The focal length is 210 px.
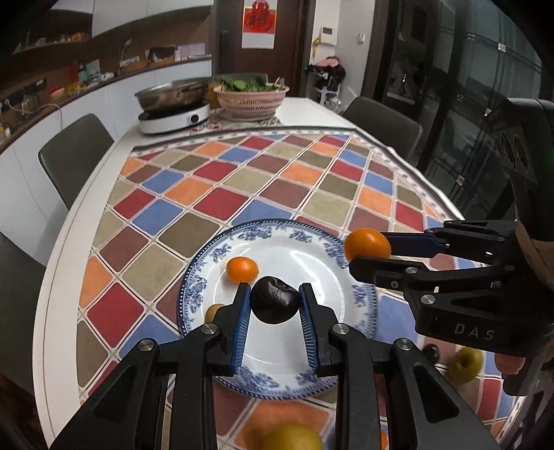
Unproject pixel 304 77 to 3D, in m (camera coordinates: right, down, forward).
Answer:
(0.301, -1.623, 1.732)

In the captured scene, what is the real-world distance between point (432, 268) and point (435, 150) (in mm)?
1309

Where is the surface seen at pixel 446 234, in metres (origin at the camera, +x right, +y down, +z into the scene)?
(0.124, -0.001, 0.118)

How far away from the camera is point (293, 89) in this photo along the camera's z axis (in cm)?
193.1

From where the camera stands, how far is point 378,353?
0.065 m

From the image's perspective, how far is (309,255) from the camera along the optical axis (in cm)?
26.5

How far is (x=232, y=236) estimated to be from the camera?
26.8 cm

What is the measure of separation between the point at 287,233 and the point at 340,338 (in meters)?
0.213

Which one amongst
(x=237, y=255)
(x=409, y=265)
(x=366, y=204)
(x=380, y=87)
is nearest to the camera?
(x=409, y=265)

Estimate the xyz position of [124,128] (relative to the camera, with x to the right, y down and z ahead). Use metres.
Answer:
(-1.277, -0.911, 1.303)

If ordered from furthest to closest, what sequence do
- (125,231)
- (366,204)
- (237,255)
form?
(366,204)
(125,231)
(237,255)

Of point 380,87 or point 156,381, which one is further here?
point 380,87

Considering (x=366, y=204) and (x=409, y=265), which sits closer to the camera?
(x=409, y=265)

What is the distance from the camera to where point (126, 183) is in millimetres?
362

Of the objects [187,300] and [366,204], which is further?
[366,204]

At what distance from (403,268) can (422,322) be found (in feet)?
0.132

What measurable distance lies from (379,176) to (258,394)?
467mm

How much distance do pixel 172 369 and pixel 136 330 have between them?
177 mm

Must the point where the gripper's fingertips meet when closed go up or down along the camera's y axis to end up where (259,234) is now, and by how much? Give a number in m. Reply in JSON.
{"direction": "up", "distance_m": 0.036}

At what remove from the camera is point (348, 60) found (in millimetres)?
1415

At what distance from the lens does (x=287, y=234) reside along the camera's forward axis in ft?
0.918

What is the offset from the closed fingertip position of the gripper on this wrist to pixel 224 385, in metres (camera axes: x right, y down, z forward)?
(-0.044, 0.097, 0.020)

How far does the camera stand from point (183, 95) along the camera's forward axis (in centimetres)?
46.5

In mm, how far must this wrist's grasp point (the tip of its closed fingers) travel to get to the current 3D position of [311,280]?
121

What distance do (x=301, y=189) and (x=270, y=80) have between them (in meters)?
2.133

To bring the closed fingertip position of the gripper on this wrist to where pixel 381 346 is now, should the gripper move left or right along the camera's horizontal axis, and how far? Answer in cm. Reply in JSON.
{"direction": "right", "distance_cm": 4.3}

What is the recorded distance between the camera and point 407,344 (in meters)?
0.063
